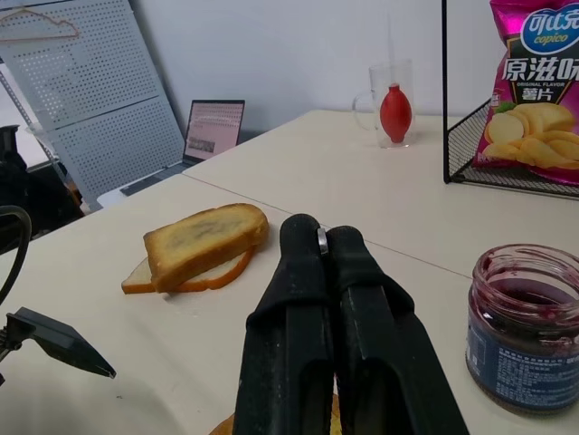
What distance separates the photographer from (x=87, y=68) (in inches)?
50.72

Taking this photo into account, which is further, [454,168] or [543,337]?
[454,168]

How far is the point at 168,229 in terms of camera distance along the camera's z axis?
437 mm

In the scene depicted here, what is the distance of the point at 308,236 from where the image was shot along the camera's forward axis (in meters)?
0.091

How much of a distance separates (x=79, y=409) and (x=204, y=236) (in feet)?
0.629

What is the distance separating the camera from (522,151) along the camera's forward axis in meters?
0.377

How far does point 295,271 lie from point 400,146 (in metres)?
0.547

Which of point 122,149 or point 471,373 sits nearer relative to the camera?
point 471,373

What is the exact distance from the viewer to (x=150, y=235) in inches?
17.16

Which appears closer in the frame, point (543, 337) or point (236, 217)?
point (543, 337)

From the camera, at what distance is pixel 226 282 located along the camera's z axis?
363mm

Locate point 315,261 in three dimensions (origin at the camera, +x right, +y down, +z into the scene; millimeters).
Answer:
(7, 10, 79)

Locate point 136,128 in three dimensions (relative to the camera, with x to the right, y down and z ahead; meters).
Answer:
(-0.608, -0.360, 1.438)

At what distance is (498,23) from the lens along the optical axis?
370 millimetres

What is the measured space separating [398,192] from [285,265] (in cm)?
39.7

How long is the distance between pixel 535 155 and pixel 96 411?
470 millimetres

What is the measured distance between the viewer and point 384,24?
2.200 feet
